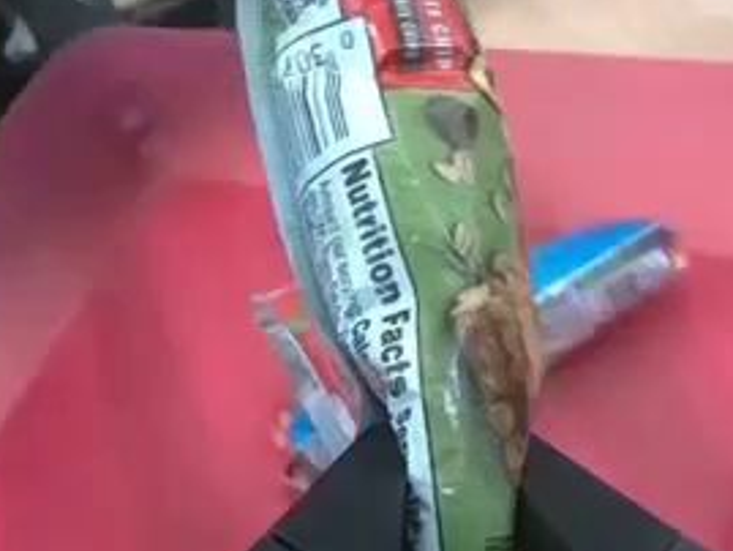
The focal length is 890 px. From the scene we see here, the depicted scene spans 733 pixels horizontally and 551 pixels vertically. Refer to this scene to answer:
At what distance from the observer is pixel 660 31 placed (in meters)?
0.339

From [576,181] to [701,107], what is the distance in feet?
0.177

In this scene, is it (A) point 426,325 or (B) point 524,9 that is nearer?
(A) point 426,325

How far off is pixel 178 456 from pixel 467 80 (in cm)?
21.0

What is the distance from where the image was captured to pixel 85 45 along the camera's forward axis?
0.328 meters

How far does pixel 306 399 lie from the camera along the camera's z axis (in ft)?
0.767

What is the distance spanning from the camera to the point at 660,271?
24.8cm

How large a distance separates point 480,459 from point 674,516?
0.163 m

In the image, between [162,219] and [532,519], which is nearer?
[532,519]

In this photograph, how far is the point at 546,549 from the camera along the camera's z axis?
7.7cm

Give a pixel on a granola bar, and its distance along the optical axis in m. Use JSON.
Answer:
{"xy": [396, 167], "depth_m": 0.095}

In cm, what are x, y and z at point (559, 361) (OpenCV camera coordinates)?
(5.7, 2.5, 26.2)

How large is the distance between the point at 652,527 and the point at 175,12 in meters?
0.378

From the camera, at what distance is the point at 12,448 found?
30.3 cm

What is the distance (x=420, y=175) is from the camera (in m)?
0.095

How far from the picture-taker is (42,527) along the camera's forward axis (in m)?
0.280

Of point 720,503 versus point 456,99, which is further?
point 720,503

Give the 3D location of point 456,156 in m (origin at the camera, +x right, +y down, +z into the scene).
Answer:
(0.010, -0.013, 0.098)
